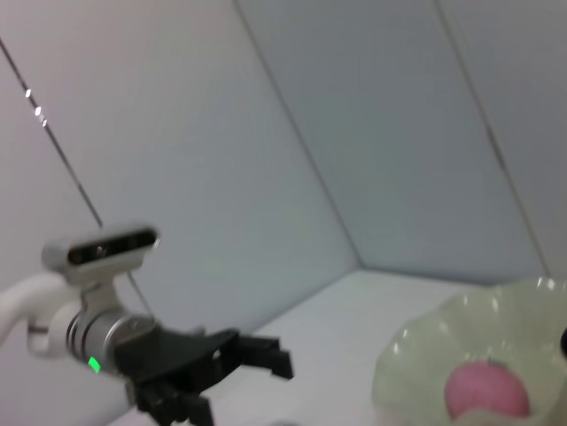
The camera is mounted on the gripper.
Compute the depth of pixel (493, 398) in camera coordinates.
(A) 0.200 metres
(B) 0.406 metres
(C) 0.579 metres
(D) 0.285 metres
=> B
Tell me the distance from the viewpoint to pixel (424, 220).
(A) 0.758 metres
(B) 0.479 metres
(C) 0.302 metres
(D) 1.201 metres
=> A
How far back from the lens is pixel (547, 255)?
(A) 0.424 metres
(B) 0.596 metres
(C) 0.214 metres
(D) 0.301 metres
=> B
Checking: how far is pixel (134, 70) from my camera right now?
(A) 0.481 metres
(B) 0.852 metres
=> B
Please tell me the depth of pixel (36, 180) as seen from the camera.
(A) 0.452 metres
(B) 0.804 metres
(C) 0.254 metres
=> B
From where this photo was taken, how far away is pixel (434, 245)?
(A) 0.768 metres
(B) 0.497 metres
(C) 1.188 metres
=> A
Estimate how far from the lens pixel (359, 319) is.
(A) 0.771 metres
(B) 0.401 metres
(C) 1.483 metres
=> A
